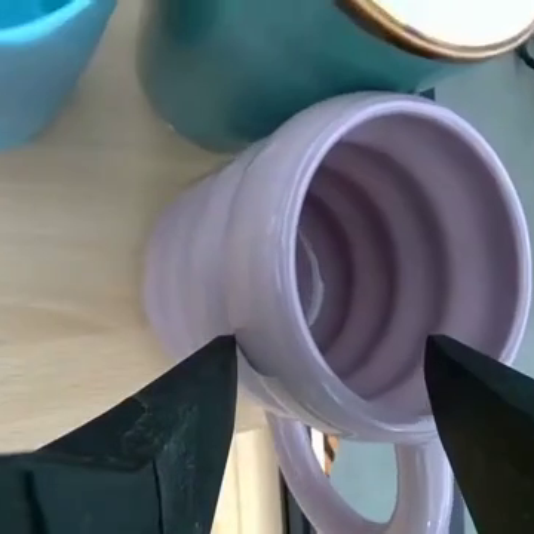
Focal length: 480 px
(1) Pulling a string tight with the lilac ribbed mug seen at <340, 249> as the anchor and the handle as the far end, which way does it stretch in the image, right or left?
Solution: Right.
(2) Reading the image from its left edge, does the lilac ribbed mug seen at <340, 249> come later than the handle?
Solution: No.
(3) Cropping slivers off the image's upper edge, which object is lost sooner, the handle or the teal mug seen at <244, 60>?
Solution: The teal mug.
